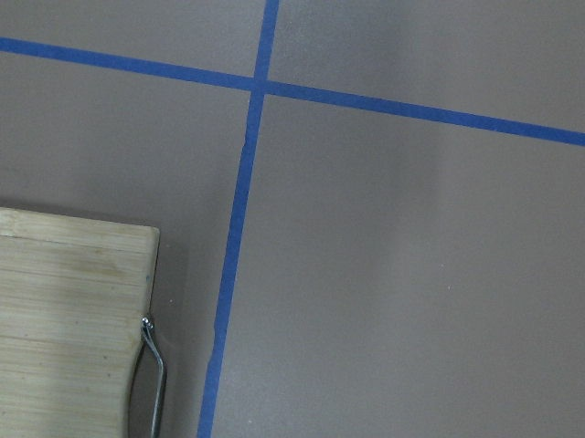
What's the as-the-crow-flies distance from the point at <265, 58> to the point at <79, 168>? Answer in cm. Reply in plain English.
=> 16.1cm or so.
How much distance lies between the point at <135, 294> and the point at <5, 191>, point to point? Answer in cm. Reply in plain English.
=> Straight line: 12.5cm.
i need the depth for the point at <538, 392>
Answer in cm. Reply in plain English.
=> I'd estimate 32.7cm.
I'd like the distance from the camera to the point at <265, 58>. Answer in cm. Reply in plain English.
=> 32.3cm, roughly.
